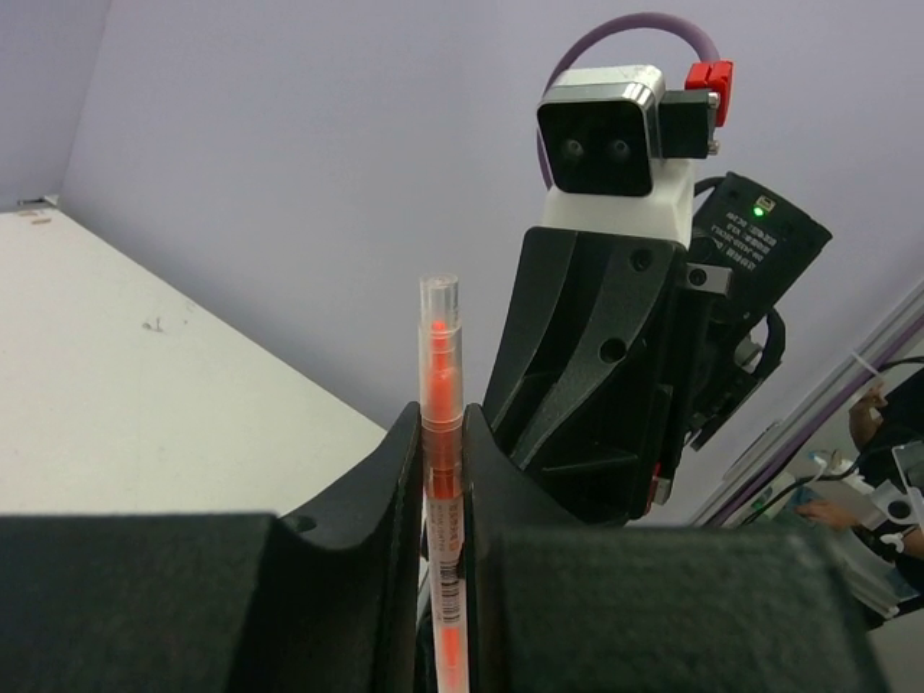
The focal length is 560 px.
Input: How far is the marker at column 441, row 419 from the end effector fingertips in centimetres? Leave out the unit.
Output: 2.0
